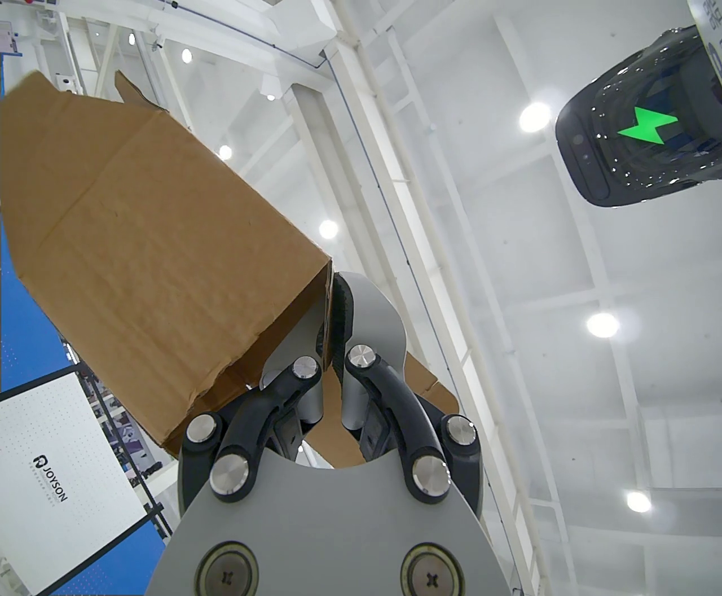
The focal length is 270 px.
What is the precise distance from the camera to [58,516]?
1.791 m

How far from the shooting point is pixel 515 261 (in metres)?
3.572

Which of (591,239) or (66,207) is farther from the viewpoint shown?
(591,239)

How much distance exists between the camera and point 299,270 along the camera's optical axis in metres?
0.095

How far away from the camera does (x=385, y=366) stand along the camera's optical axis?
83 millimetres

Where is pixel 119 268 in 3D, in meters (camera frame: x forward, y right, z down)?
(0.097, -0.081, -0.008)

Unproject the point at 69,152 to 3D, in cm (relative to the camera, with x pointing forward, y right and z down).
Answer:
(10.4, -11.2, -5.7)

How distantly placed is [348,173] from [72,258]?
4.284 metres

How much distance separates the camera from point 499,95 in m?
2.994

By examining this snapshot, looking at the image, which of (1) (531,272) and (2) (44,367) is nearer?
(2) (44,367)

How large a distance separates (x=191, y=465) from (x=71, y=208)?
0.103 metres

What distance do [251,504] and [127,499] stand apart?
318.3 centimetres

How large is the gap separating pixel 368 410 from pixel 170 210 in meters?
0.097

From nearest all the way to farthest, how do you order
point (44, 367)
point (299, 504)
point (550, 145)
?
point (299, 504) < point (44, 367) < point (550, 145)

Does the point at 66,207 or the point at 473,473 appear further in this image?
the point at 66,207

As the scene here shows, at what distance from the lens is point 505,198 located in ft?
11.111

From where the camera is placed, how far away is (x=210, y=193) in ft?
0.319

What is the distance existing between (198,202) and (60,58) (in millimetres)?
6759

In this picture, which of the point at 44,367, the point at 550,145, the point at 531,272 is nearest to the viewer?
the point at 44,367

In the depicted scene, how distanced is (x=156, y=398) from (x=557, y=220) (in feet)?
13.783

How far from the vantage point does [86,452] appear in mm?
2017

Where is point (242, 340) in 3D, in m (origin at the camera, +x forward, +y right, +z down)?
(0.091, -0.034, 0.017)

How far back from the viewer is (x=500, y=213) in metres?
3.479
